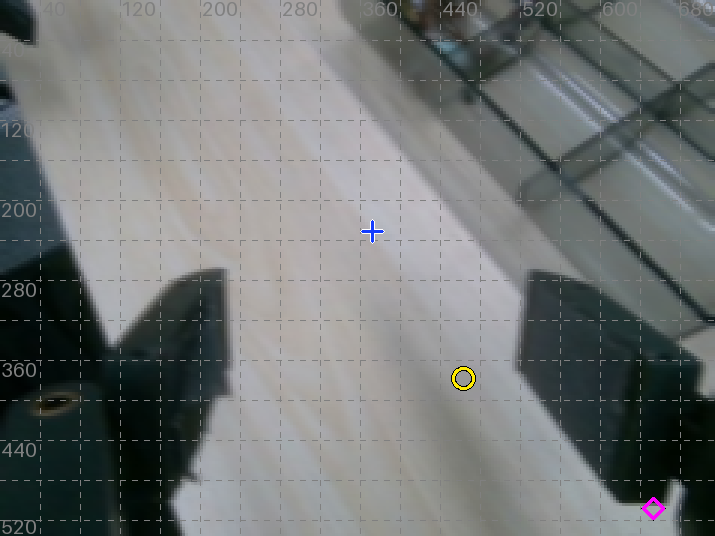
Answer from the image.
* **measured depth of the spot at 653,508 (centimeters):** 13
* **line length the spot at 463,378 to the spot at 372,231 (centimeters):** 6
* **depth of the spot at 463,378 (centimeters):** 16
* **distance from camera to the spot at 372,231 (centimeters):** 19
